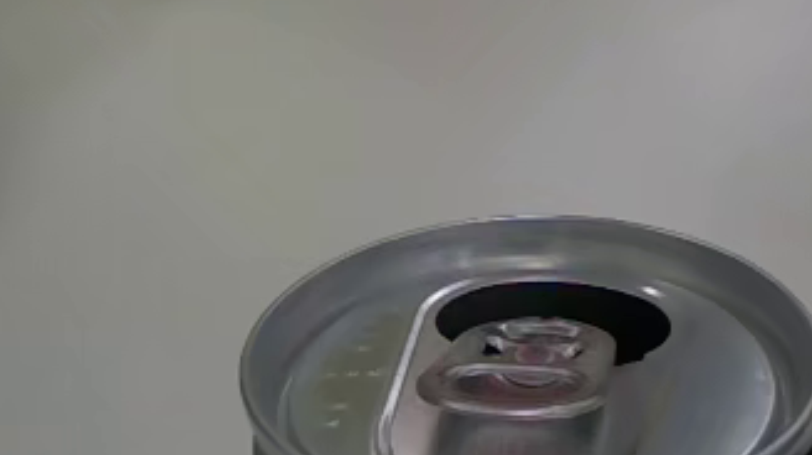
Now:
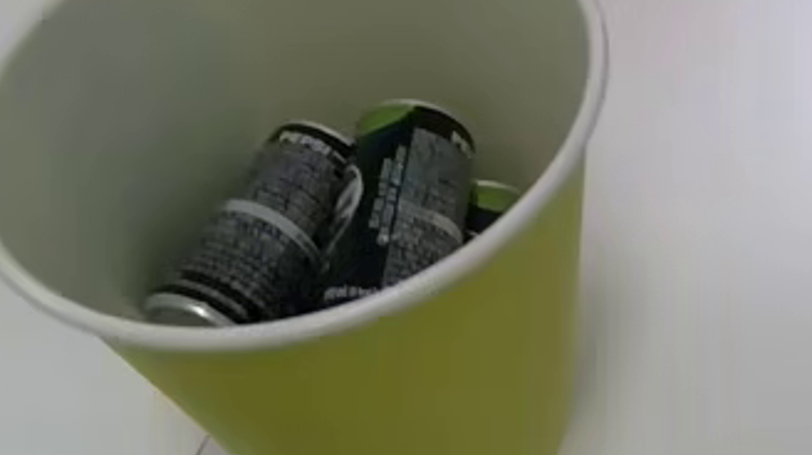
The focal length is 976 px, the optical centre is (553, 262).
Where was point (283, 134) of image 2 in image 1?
out of view
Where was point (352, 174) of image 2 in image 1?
out of view
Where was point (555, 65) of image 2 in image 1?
out of view
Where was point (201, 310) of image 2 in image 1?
out of view
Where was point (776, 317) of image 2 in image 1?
out of view
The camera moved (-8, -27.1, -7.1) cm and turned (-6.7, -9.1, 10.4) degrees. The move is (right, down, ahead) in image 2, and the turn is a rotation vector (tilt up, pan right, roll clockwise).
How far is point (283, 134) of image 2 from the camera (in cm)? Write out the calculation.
Match in image 1: out of view, so can't triangulate
Depth by eye ≈ 42.0 cm
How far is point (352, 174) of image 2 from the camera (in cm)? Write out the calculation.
Match in image 1: out of view, so can't triangulate
Depth by eye ≈ 40.6 cm
